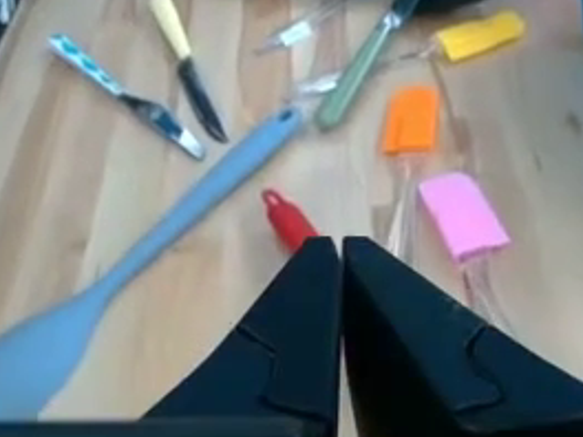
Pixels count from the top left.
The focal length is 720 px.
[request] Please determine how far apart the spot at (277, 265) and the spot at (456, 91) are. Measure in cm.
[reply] The spot at (277, 265) and the spot at (456, 91) are 17.1 centimetres apart.
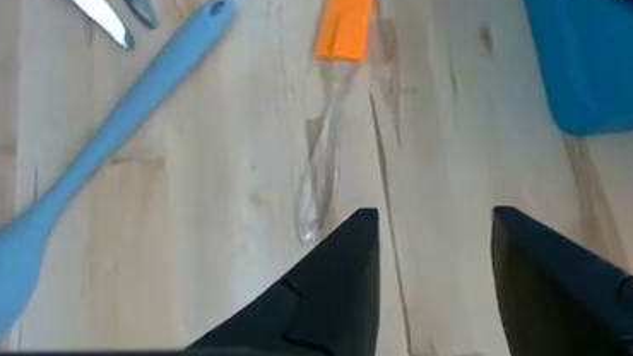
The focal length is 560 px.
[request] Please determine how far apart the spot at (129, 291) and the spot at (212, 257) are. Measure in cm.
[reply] The spot at (129, 291) and the spot at (212, 257) are 5.0 centimetres apart.
